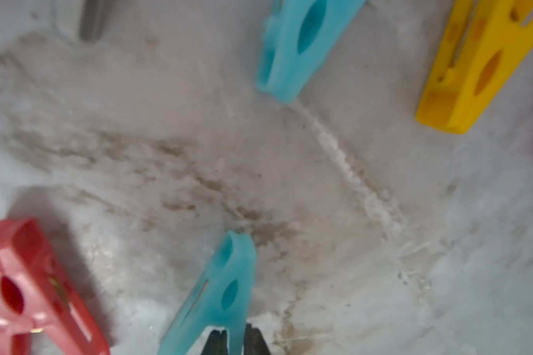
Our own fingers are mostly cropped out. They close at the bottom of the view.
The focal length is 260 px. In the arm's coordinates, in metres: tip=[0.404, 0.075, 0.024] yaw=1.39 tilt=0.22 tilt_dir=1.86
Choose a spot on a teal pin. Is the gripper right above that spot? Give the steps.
Teal pin: pixel (224, 284)
Going straight down, the gripper lands at: (234, 323)
Error right in the image ≈ -0.005 m
Error up in the image ≈ 0.028 m
Image right, in the arm's axes = (cos(yaw), sin(yaw)) = (cos(1.39), sin(1.39)) = (0.180, 0.984)
Image up, in the arm's axes = (-sin(yaw), cos(yaw)) = (-0.984, 0.180)
Move = error right × image right + error up × image up = -0.005 × (0.180, 0.984) + 0.028 × (-0.984, 0.180) = (-0.028, 0.000) m
Target = tip + move = (0.404, 0.075) + (-0.028, 0.000) = (0.376, 0.075) m
Distance to move = √((-0.028)² + 0.000²) = 0.028 m
Lined up (within 0.02 m)? 0.028 ≥ 0.02, so no
